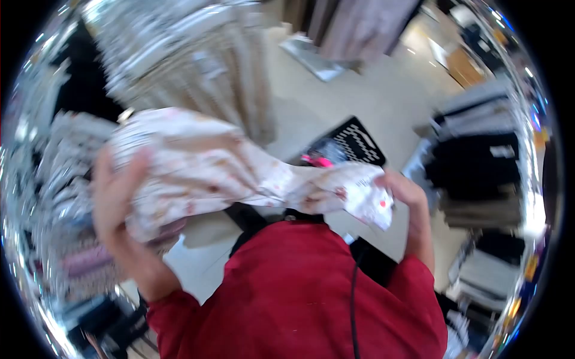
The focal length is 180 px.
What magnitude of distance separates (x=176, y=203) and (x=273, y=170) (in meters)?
0.341

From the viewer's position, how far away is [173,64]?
0.247m

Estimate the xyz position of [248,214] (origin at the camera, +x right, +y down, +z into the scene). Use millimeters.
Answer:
(-223, 241, 1408)

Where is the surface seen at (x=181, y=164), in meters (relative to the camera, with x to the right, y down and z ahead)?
(-0.118, -0.023, 0.204)

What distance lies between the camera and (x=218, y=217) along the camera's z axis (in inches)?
52.99

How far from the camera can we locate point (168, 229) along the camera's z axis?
0.954 metres

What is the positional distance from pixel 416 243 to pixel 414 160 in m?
1.664

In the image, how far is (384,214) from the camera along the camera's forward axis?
278mm

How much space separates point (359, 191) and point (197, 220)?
1.251m

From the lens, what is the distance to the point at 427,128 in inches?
57.57

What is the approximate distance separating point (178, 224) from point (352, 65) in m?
2.035

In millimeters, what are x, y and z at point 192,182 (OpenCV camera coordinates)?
(-135, -1, 272)

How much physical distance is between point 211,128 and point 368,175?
0.886 ft

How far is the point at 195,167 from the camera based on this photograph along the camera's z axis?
0.844 ft

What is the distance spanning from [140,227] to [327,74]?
5.642 feet

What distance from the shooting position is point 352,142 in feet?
3.979

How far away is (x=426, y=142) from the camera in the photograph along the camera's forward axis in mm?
1467

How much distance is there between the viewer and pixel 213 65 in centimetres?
31.1
